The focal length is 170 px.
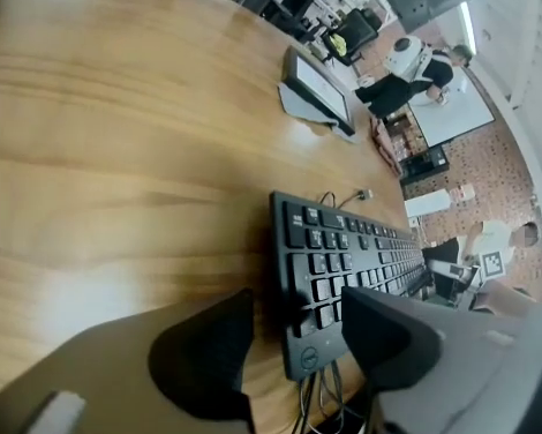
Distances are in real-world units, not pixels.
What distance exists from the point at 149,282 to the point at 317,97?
270 millimetres

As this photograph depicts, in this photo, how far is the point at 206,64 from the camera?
0.439ft

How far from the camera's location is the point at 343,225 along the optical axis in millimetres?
123

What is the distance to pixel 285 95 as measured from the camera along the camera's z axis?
0.188 m

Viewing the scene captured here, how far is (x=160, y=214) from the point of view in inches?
3.84

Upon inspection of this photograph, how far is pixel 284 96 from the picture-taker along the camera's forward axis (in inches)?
7.34

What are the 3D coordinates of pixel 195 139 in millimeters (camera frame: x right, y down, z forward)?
(-57, -56, 118)

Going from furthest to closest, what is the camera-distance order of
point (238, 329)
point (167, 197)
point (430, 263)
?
1. point (430, 263)
2. point (167, 197)
3. point (238, 329)

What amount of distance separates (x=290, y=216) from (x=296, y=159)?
0.092m

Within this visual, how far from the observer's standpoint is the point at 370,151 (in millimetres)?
323

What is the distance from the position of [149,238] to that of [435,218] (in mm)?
3684

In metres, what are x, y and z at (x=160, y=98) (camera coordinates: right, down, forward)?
(-0.086, -0.086, 0.106)

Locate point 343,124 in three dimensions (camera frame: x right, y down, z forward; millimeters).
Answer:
(113, -152, 243)

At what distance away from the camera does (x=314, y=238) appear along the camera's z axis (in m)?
0.107

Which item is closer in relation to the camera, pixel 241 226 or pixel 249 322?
pixel 249 322

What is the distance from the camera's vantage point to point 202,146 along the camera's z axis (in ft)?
0.394

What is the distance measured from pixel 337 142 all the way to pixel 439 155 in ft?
10.701

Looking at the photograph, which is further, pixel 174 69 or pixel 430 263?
pixel 430 263

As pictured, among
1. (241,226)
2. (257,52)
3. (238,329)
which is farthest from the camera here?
(257,52)

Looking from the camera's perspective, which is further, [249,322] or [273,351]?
[273,351]

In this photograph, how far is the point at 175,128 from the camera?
0.363 ft

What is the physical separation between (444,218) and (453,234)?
33.7 centimetres

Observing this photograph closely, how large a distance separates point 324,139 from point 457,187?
348.6cm
